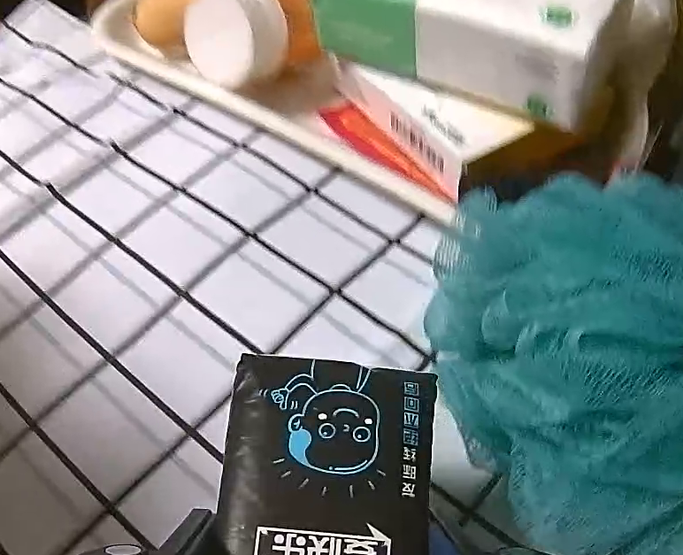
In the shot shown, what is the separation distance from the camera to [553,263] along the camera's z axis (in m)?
0.168

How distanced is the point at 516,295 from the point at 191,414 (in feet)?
0.409

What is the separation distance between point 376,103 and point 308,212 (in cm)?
6.7

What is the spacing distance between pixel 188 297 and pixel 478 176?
132 mm

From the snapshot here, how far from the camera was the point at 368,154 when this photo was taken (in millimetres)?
309

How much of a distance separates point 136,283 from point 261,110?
4.37 inches

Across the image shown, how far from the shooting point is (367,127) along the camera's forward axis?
324 millimetres

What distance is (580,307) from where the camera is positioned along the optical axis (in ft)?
0.514

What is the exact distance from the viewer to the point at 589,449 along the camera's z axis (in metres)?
0.152

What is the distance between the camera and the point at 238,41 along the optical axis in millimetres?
309

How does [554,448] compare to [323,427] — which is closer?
[323,427]

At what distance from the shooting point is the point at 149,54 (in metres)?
0.365

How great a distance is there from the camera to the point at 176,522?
20.4cm

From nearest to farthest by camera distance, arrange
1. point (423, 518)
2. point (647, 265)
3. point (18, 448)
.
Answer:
1. point (423, 518)
2. point (647, 265)
3. point (18, 448)

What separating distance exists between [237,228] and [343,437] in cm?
17.0

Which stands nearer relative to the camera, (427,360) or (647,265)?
(647,265)

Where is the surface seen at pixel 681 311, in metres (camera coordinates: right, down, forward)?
(0.086, 0.006, 0.152)

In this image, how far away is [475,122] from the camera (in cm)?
28.4

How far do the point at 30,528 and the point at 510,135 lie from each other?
0.245 metres

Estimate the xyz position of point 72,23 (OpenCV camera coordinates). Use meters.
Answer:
(-0.180, -0.179, 0.406)

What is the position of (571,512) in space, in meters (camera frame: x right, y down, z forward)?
(0.059, 0.058, 0.154)

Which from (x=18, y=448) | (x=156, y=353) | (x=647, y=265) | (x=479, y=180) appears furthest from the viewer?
(x=479, y=180)

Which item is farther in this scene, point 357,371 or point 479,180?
point 479,180
